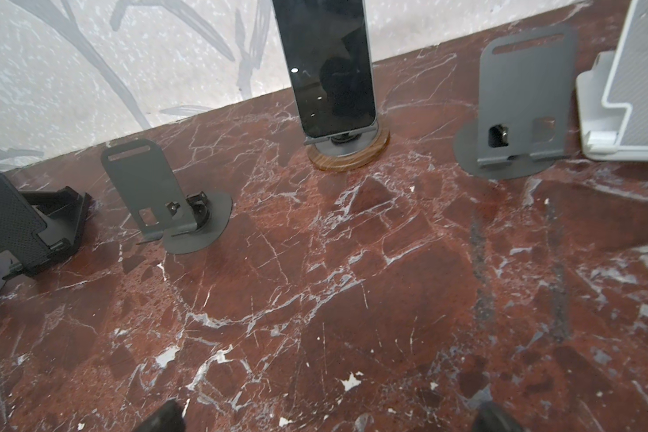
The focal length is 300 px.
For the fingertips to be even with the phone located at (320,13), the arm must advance 8.9 inches.
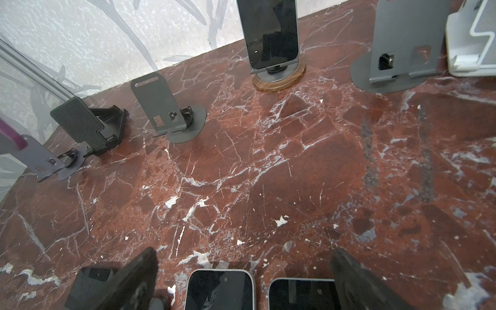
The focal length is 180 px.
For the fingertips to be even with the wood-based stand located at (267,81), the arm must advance 10.0 inches.
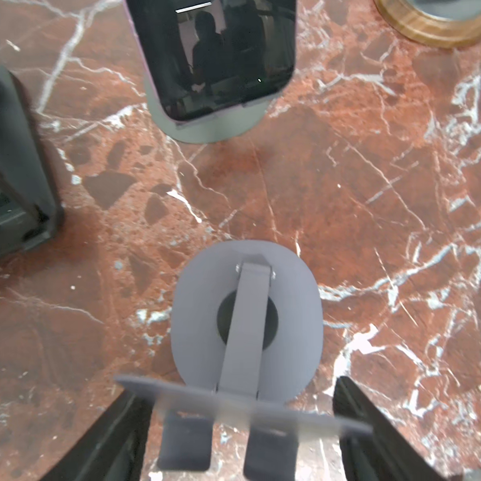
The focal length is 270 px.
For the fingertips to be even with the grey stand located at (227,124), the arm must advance 5.0 inches.
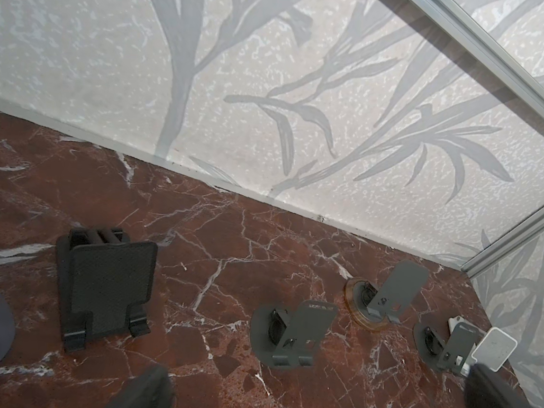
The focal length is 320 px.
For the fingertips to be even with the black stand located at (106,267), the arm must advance 6.8 inches.
